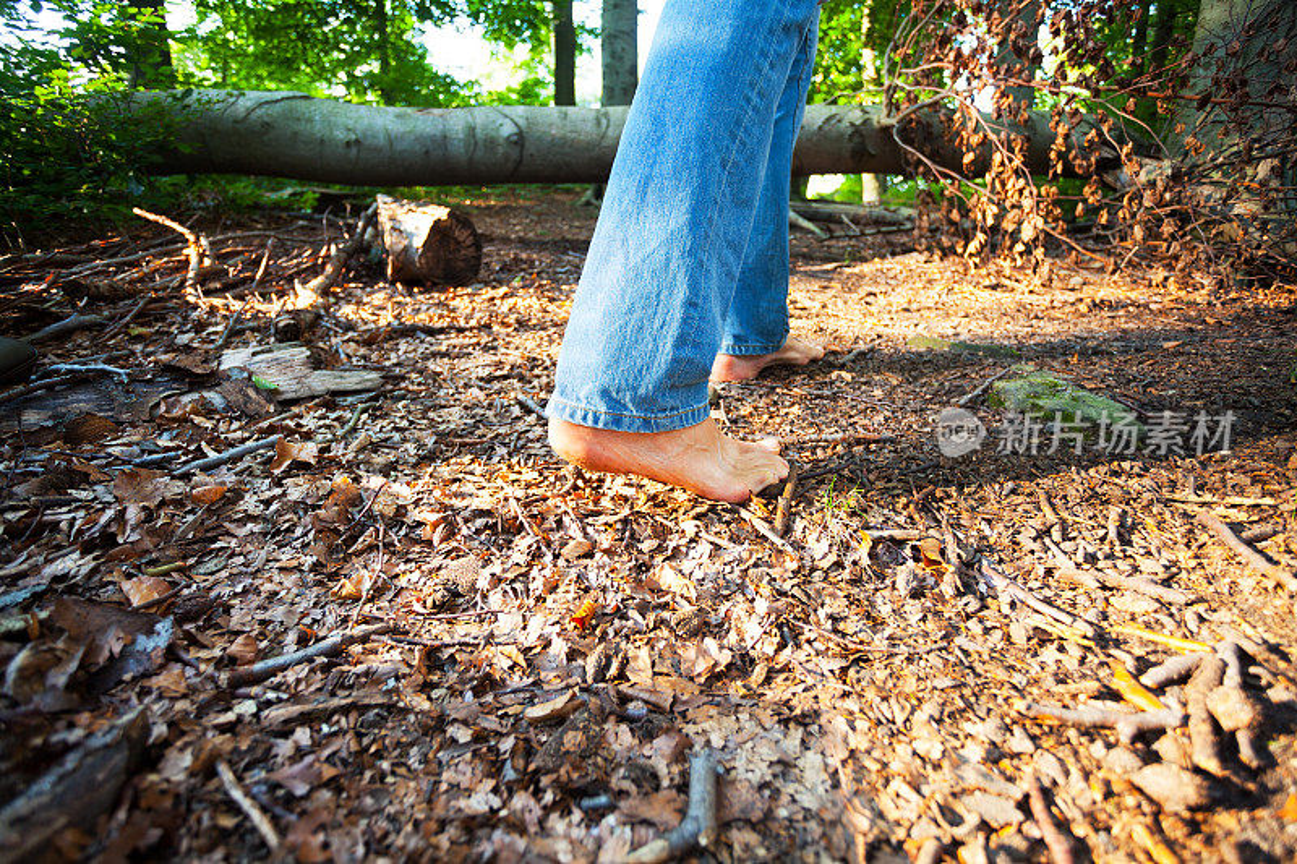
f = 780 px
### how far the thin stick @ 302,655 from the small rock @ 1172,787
27.4 inches

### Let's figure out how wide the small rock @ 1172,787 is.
1.3 inches

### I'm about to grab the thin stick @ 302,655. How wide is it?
0.4 inches

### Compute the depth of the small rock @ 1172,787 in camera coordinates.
22.5 inches

